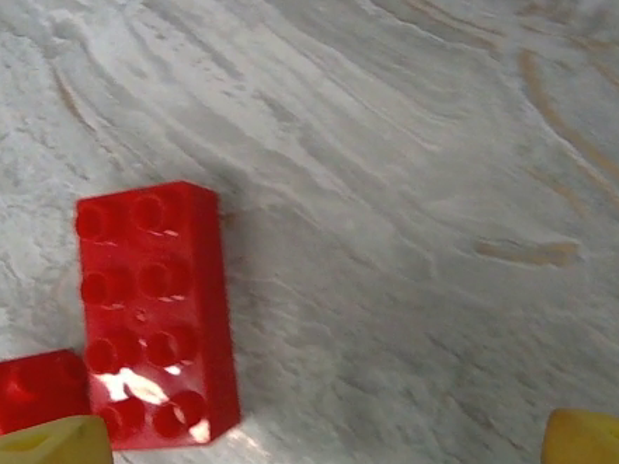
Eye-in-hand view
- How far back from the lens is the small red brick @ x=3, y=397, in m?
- Approximately 0.13 metres
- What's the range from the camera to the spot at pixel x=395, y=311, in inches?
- Approximately 5 inches
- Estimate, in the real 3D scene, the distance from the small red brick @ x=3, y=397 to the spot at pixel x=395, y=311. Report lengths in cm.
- Approximately 10 centimetres
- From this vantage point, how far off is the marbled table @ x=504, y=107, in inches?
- Approximately 5 inches
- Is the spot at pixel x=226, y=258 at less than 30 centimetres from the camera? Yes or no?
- Yes
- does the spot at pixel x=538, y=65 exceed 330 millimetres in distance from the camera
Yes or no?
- No
